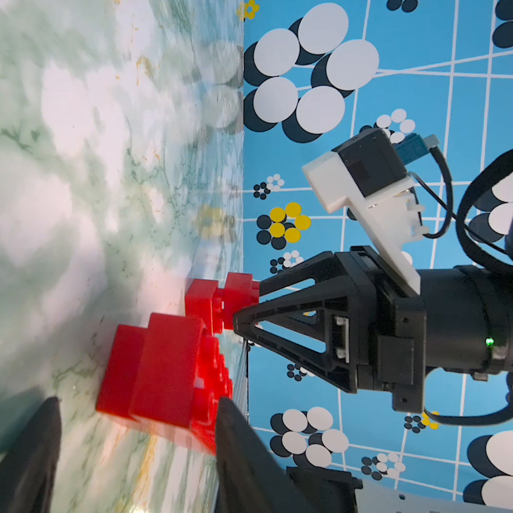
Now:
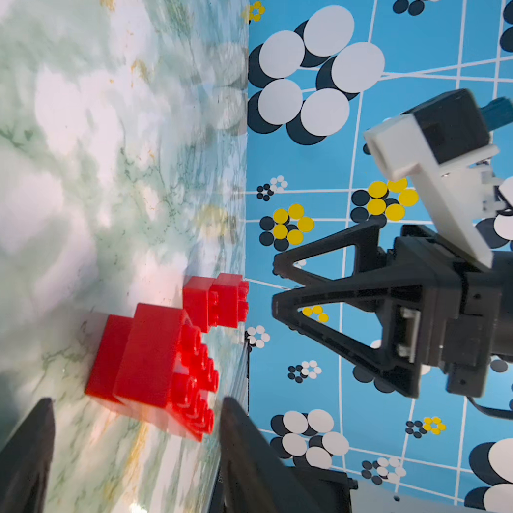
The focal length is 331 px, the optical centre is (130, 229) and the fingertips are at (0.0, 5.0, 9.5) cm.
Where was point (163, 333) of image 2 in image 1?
[175, 343]
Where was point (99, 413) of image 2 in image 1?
[110, 428]
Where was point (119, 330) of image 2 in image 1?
[130, 341]
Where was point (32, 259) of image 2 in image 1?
[41, 270]
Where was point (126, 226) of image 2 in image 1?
[133, 230]
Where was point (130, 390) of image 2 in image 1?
[144, 406]
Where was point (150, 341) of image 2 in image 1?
[162, 352]
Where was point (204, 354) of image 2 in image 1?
[222, 364]
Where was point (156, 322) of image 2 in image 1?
[169, 332]
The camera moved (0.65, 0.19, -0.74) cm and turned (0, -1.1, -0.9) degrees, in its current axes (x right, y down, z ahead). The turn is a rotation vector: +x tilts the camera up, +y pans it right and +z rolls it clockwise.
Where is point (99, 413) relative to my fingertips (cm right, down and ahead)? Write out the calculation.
Match in image 1: (110, 428)
Lens distortion: small
With the camera's turn undone = (110, 428) rotated by (0, 1.1, 0.9) degrees = (113, 427)
Parallax in x = 113 - 99 = 14 px
Pixels from centre = 113 - 130 = -17 px
Depth = (focal length * move right - pixels from centre * move ahead) / parallax = (331 * 0.65 - (-17) * (-0.74)) / 14 = (215.15 - 12.58) / 14 = 202.57 / 14 = 14.5 cm
Right of the camera ≈ -1.4 cm
Down from the camera ≈ 7.6 cm
From the fingertips = (right, down, depth) - fingertips = (-1.4, 7.6, 14.5) - (0.0, 5.0, 9.5) = (-1.4, 2.6, 5.0) cm
Would closing now pinch that exact spot? no
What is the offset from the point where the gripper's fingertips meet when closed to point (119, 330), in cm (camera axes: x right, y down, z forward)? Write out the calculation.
Match in image 1: (130, 341)
Lens distortion: small
With the camera's turn undone = (130, 341) rotated by (0, 1.1, 0.9) degrees = (135, 341)
Parallax in x = 135 - 119 = 16 px
Pixels from centre = 135 - 130 = 5 px
Depth = (focal length * move right - pixels from centre * move ahead) / parallax = (331 * 0.65 - 5 * (-0.74)) / 16 = (215.15 - (-3.7)) / 16 = 218.85 / 16 = 13.7 cm
Right of the camera ≈ -0.5 cm
Down from the camera ≈ 3.9 cm
From the fingertips = (right, down, depth) - fingertips = (-0.5, 3.9, 13.7) - (0.0, 5.0, 9.5) = (-0.5, -1.1, 4.2) cm
Would closing now pinch that exact spot? no
